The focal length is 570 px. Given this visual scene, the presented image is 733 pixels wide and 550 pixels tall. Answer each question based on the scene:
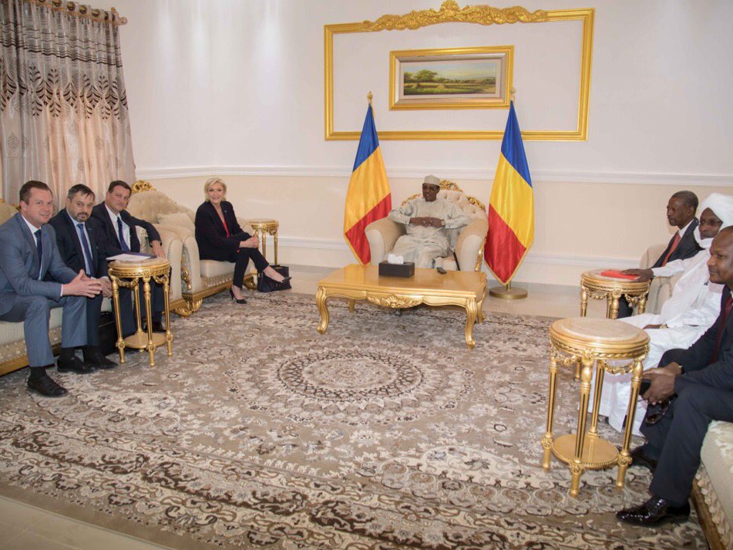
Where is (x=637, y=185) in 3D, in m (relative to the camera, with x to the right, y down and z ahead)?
(2.81, -0.93, 6.03)

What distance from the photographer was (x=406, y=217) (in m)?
5.89

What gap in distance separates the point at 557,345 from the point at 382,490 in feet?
3.30

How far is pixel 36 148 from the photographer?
16.2ft

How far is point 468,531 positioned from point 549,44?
531 cm

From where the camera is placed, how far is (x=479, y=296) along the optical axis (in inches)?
179

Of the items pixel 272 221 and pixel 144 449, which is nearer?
pixel 144 449

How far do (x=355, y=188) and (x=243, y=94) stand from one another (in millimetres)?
2011

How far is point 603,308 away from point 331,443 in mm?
3807

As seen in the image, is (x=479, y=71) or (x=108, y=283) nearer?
(x=108, y=283)

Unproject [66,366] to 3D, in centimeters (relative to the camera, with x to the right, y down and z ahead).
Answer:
(-208, 64, 387)

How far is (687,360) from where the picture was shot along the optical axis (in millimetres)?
2700

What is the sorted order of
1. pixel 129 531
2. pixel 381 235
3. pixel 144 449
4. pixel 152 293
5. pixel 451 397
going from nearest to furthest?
pixel 129 531
pixel 144 449
pixel 451 397
pixel 152 293
pixel 381 235

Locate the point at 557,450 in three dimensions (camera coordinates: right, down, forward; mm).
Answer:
(909, 834, 2741)

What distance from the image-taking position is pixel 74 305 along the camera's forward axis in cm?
380

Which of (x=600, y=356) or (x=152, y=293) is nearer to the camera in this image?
(x=600, y=356)

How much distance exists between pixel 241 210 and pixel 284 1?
2602 mm

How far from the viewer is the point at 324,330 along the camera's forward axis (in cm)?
482

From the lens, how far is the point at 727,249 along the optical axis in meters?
2.33

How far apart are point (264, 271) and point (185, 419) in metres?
2.92

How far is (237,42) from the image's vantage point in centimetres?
707

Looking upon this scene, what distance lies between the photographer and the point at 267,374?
12.7 ft

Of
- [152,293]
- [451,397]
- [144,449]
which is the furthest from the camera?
[152,293]
